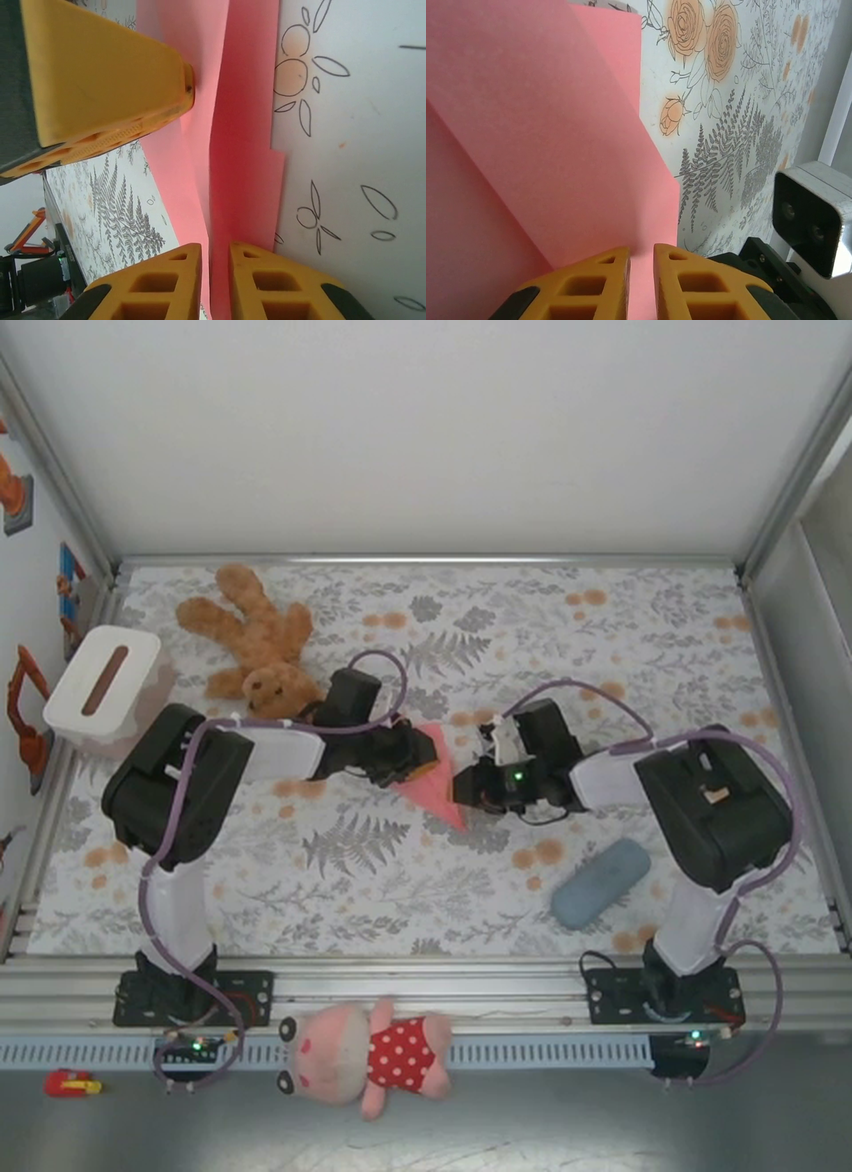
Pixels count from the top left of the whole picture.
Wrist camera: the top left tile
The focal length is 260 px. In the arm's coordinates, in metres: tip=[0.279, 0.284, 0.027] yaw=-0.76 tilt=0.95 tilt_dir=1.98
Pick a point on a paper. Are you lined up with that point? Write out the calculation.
Paper: at (243, 133)
Where the gripper would land if it went straight down: (225, 251)
Offset right in the picture: about 0.003 m
Offset up in the picture: about 0.043 m
Picture right, in the arm's axes = (cos(yaw), sin(yaw)) = (cos(-0.76), sin(-0.76)) = (0.725, -0.689)
Picture up, in the arm's axes = (-sin(yaw), cos(yaw)) = (0.689, 0.725)
Move = offset right * picture right + offset up * picture up = 0.003 * (0.725, -0.689) + 0.043 * (0.689, 0.725) = (0.032, 0.029) m
New position = tip + move = (0.279, 0.284) + (0.032, 0.029) = (0.311, 0.313) m
Length of the move = sqrt(0.032^2 + 0.029^2) = 0.043 m
Lined up (within 0.02 m)? 0.043 >= 0.02, so no
